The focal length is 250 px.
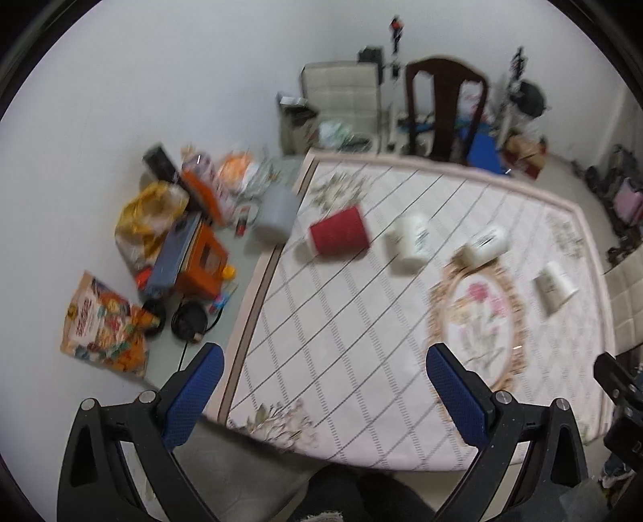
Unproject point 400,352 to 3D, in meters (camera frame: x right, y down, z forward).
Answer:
(0.126, 0.131, 0.377)

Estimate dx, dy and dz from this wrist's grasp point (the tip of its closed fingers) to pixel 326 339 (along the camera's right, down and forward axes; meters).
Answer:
(0.006, 0.078, 0.275)

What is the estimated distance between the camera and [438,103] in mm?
863

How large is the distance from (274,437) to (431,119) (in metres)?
2.533

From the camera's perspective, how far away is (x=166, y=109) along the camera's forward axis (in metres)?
0.403

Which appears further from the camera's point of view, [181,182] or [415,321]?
[181,182]

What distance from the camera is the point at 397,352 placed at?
37.7 centimetres

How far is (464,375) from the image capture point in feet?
0.271

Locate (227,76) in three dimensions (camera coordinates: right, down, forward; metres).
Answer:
(-0.303, -0.618, 0.551)

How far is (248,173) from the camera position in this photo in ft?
2.045

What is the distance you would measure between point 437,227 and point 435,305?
0.588 feet

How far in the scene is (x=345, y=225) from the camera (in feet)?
1.396

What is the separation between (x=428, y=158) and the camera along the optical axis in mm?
1115

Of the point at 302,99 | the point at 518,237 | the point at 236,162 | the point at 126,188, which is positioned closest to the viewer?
the point at 126,188

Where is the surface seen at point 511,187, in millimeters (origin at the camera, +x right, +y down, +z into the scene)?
(533, -241, 517)

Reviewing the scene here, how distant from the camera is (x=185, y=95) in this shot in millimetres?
439

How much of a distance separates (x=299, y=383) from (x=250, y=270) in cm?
25.3

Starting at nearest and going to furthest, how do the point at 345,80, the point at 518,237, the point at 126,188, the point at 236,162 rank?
the point at 126,188, the point at 518,237, the point at 236,162, the point at 345,80

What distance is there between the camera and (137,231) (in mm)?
385

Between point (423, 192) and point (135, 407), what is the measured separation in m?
0.619

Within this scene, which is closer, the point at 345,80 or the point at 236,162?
the point at 236,162

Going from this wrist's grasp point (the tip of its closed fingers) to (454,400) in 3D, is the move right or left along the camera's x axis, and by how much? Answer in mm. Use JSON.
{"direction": "right", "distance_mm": 54}

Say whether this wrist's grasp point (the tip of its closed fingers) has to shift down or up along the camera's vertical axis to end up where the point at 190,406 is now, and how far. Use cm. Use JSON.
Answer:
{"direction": "down", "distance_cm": 1.8}

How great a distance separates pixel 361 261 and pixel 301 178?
0.970 feet

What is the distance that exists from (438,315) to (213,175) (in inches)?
20.54

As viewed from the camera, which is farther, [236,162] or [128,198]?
[236,162]

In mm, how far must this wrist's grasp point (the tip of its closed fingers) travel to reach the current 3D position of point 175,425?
87
